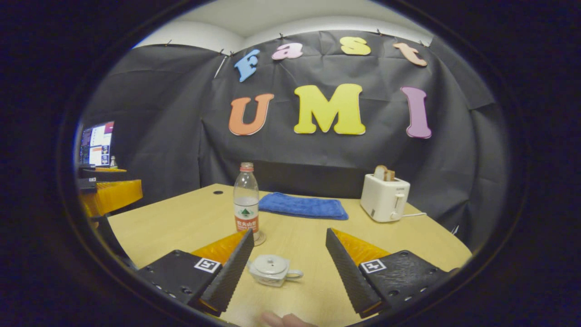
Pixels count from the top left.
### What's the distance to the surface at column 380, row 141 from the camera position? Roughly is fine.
about 57cm

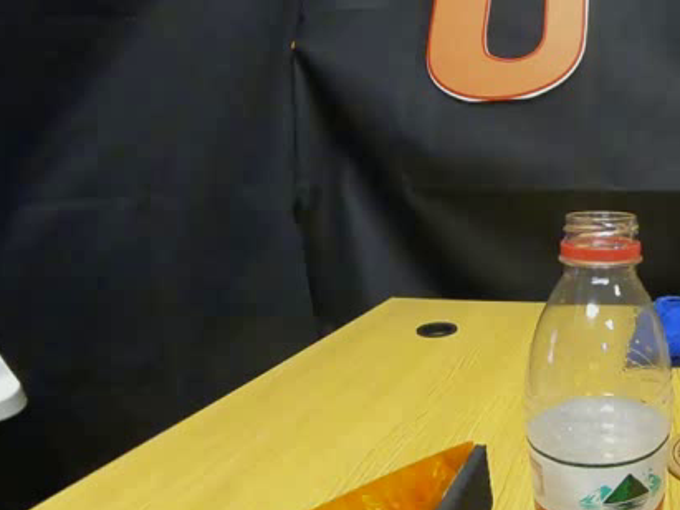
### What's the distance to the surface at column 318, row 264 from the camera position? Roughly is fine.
about 91cm

